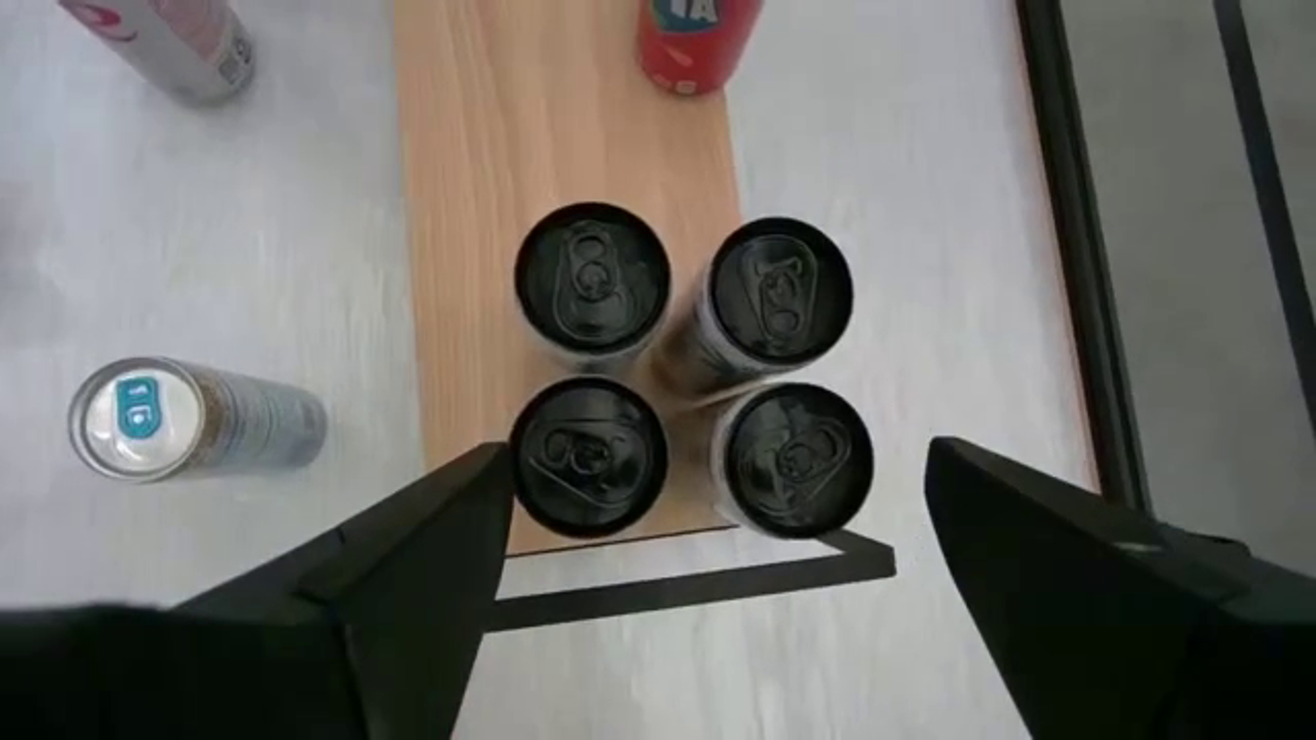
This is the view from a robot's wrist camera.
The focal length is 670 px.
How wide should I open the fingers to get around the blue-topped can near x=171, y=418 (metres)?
About 0.046 m across.
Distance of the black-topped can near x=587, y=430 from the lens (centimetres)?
I'd say 22.6 cm.
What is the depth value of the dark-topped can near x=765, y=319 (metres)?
The depth is 0.239 m.
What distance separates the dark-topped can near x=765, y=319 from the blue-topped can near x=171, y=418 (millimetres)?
Approximately 243 mm.
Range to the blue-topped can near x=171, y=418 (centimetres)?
It's roughly 27.0 cm from the lens.
